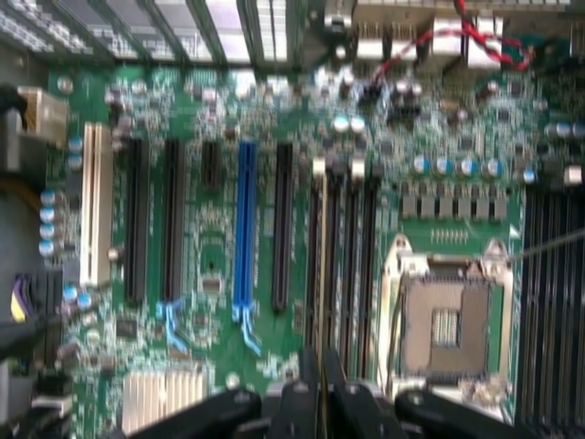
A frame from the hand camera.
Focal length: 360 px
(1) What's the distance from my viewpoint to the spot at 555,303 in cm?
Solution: About 20.6 cm
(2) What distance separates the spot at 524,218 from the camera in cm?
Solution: About 20.8 cm
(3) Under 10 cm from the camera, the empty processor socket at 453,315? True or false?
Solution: False
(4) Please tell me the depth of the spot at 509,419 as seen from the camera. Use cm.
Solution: About 20.2 cm
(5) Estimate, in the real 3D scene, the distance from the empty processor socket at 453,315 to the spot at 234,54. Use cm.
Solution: About 19.1 cm
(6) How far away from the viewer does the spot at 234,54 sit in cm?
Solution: About 19.2 cm
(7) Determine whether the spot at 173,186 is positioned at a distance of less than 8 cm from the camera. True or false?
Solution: False
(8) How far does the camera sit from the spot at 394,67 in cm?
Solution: About 20.4 cm
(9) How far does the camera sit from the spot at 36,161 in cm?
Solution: About 19.9 cm
